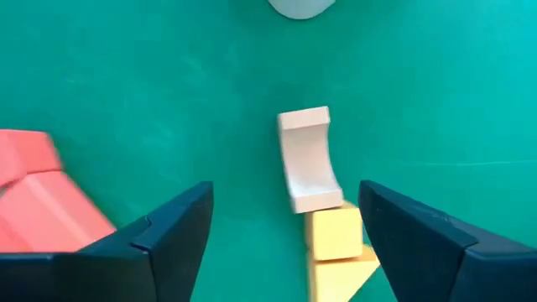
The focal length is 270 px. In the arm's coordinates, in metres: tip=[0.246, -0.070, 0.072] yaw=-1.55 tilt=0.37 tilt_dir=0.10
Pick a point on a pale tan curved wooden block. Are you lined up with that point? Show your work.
Pale tan curved wooden block: at (308, 159)
Where the gripper would land: (286, 176)
Offset right in the image ≈ 0.014 m
Offset up in the image ≈ 0.011 m
Image right, in the arm's axes = (cos(yaw), sin(yaw)) = (cos(-1.55), sin(-1.55)) = (0.021, -1.000)
Image up, in the arm's axes = (-sin(yaw), cos(yaw)) = (1.000, 0.021)
Move = offset right × image right + offset up × image up = 0.014 × (0.021, -1.000) + 0.011 × (1.000, 0.021) = (0.011, -0.014) m
New position = tip + move = (0.246, -0.070) + (0.011, -0.014) = (0.257, -0.084) m
Distance to move = √(0.011² + (-0.014)²) = 0.018 m
Lined up (within 0.02 m)? 0.018 < 0.02, so yes
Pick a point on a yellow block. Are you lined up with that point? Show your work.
Yellow block: at (333, 233)
Where the gripper would land: (286, 176)
Offset right in the image ≈ 0.027 m
Offset up in the image ≈ -0.033 m
Image right, in the arm's axes = (cos(yaw), sin(yaw)) = (cos(-1.55), sin(-1.55)) = (0.021, -1.000)
Image up, in the arm's axes = (-sin(yaw), cos(yaw)) = (1.000, 0.021)
Move = offset right × image right + offset up × image up = 0.027 × (0.021, -1.000) + (-0.033) × (1.000, 0.021) = (-0.032, -0.028) m
New position = tip + move = (0.246, -0.070) + (-0.032, -0.028) = (0.214, -0.098) m
Distance to move = √((-0.032)² + (-0.028)²) = 0.043 m
Lined up (within 0.02 m)? 0.043 ≥ 0.02, so no
